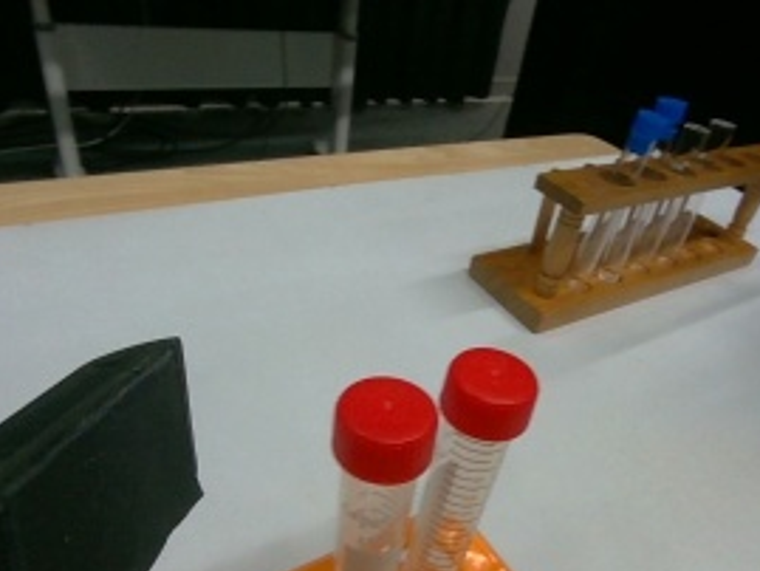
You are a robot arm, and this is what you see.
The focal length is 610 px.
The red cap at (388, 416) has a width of 1.9 cm.
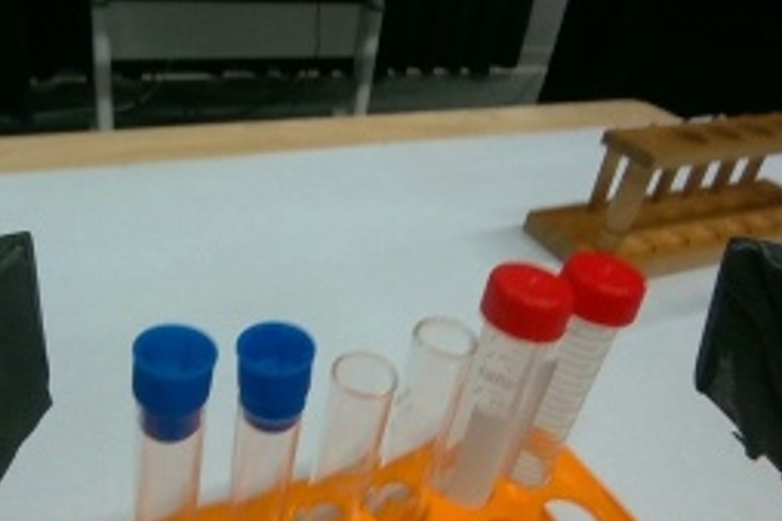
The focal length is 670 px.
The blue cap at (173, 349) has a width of 1.5 cm.
